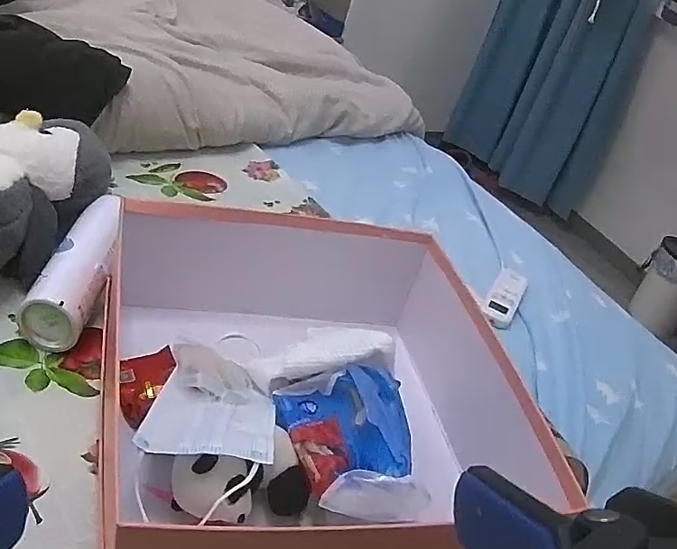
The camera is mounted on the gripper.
Depth of the small panda plush at (208,482) from the viewer? I need it in cm. Digits only. 42.6
How far away from the viewer does the white cloth at (326,352) sit? I need it in cm. Digits only. 56.0
What is the distance between the camera and the white spray can at (73,287)? I need it in cm. Digits only. 55.5
how far is the surface at (299,404) from the open orange box at (506,417) in real life
I need it in cm. Digits only. 17.1
Where along the depth axis is the face mask at (213,426), counting from the camera? I need it in cm. Digits only. 46.7
